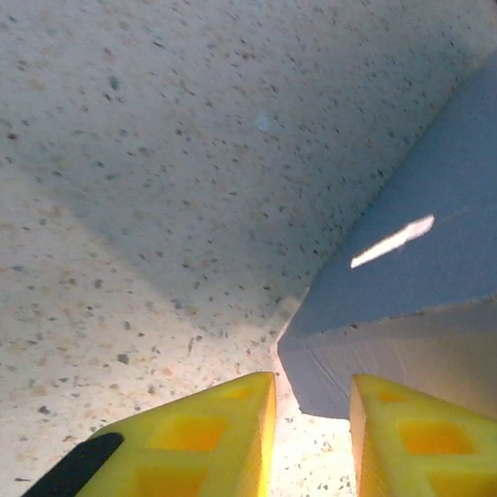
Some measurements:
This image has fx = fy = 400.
Input: Need the left-right offset of the paper box at <442, 259> wrt the fingertips. Measure in inches. Answer in JSON. Use signs: + is right.
Output: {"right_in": 1.2}
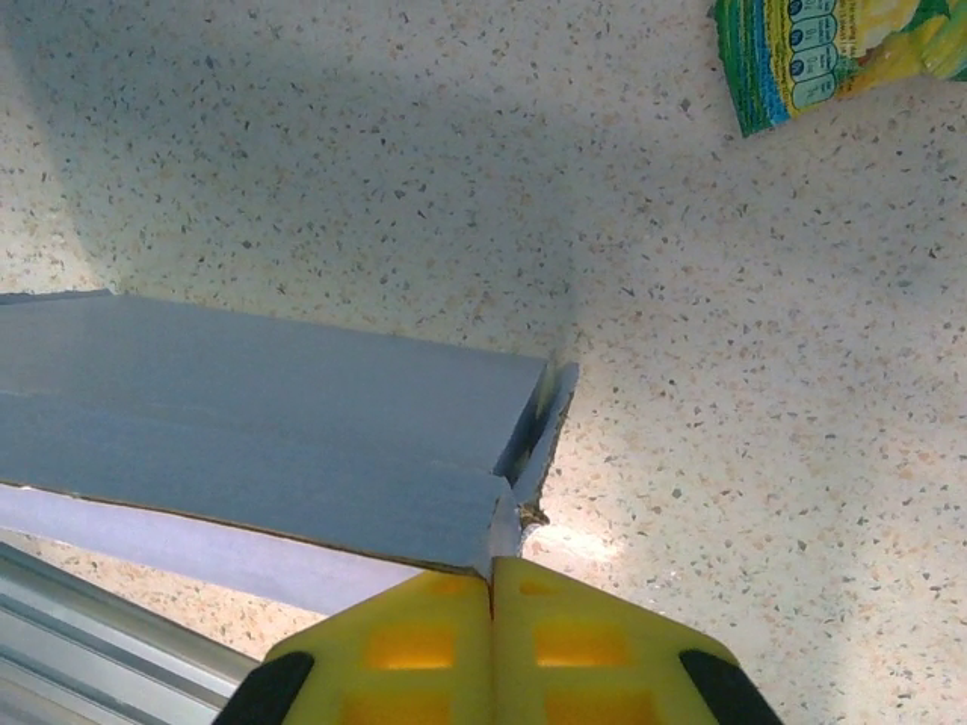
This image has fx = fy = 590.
Input: Need the left-right offset of the green packet at <831, 53> wrt the fingertips. Measure in inches. Answer in JSON. Positive means right.
Output: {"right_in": 3.9}
